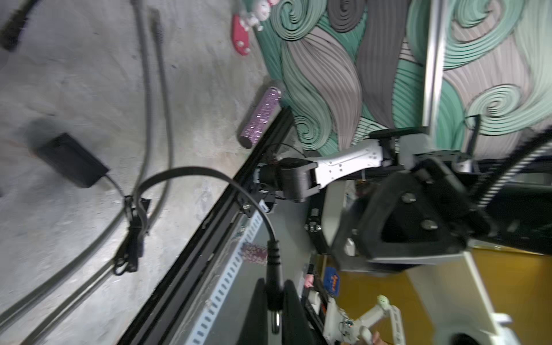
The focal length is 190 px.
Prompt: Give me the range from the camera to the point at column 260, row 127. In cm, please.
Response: 46.0 centimetres.

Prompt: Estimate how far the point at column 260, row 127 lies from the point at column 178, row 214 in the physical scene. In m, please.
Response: 0.254 metres.

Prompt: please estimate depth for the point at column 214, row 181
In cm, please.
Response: 38.0 centimetres.

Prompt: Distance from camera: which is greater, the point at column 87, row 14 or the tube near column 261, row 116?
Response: The tube near column 261, row 116.

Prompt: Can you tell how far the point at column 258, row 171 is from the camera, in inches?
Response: 18.6 inches.

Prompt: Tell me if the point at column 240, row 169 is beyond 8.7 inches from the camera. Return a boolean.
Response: True

